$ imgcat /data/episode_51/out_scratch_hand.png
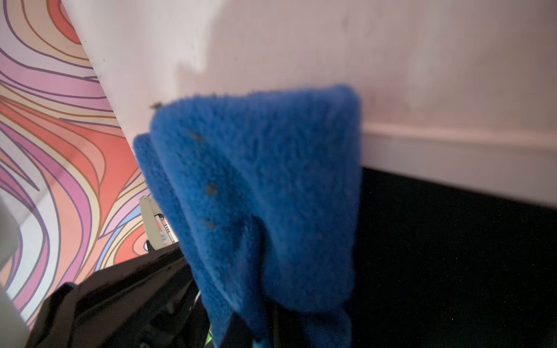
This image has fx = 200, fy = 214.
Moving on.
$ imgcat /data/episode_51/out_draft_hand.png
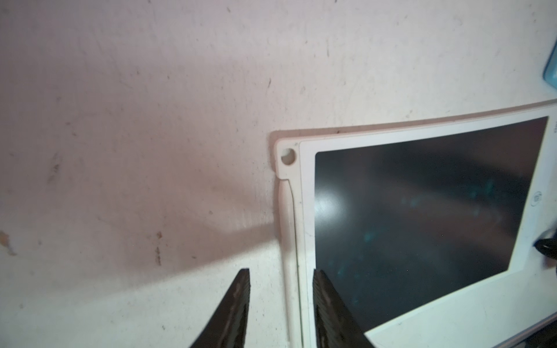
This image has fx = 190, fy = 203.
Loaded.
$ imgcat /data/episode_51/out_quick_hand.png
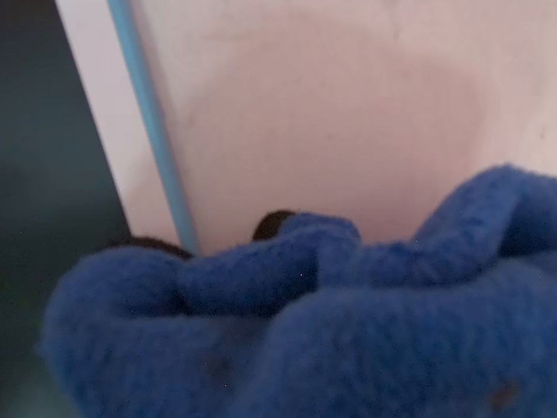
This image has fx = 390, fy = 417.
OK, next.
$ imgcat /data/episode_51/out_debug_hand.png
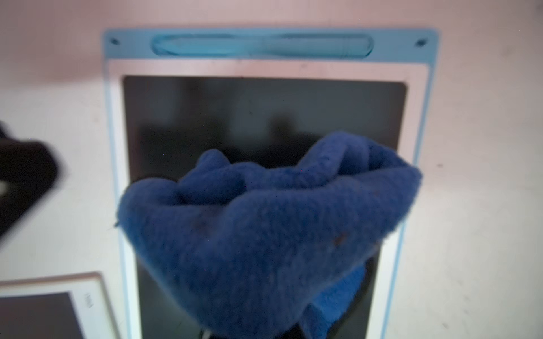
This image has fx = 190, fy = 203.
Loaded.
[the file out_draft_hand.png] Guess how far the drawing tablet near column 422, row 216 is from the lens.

The depth is 14.0 cm.

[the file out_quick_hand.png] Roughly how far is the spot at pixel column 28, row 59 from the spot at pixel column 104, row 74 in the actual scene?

Around 1.4 cm.

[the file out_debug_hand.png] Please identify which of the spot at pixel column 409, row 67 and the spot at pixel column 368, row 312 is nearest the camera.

Closer: the spot at pixel column 409, row 67

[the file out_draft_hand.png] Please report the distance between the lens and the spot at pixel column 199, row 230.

Somewhere near 10.1 cm.

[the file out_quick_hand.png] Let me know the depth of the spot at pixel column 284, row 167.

Around 9.1 cm.

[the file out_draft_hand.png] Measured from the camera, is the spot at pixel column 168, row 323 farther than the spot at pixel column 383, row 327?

No

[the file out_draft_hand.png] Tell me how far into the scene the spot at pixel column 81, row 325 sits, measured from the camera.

9.6 cm from the camera.

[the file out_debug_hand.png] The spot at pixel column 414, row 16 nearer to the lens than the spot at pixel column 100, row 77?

Yes

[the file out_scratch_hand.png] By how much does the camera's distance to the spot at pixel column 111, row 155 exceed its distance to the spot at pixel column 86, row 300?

33.9 cm behind.

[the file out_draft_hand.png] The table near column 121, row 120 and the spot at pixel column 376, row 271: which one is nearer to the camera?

The table near column 121, row 120 is the nearer one.

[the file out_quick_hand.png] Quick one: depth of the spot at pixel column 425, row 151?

The spot at pixel column 425, row 151 sits about 9.0 cm away.

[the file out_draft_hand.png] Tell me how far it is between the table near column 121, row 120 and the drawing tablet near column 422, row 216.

Estimated: 18.7 cm.

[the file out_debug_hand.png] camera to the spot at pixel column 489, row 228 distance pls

Close to 11.7 cm.

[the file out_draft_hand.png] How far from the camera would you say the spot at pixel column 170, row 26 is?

It's 7.8 cm away.

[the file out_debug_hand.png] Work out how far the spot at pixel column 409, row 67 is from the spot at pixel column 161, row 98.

Roughly 15.2 cm in a straight line.

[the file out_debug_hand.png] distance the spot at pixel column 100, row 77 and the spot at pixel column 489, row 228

About 26.6 cm.

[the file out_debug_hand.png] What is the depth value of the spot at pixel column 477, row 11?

10.1 cm from the camera.

